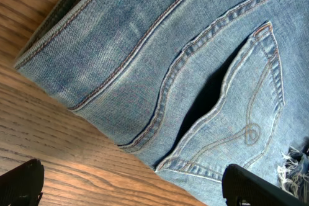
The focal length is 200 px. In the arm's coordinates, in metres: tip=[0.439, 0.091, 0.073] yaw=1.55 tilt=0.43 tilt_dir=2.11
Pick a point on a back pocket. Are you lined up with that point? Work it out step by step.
Back pocket: pixel (240, 99)
Spot straight below the gripper: (112, 139)
Error right in the picture ~ 0.119 m
Error up in the picture ~ 0.014 m
Picture right, in the arm's axes = (cos(yaw), sin(yaw)) = (cos(1.55), sin(1.55)) = (0.021, 1.000)
Picture up, in the arm's axes = (-sin(yaw), cos(yaw)) = (-1.000, 0.021)
Move = error right * picture right + error up * picture up = 0.119 * (0.021, 1.000) + 0.014 * (-1.000, 0.021) = (-0.012, 0.119) m
Target = tip + move = (0.439, 0.091) + (-0.012, 0.119) = (0.427, 0.210) m
Length of the move = sqrt((-0.012)**2 + 0.119**2) = 0.120 m
Lined up (within 0.02 m)? 0.120 >= 0.02, so no
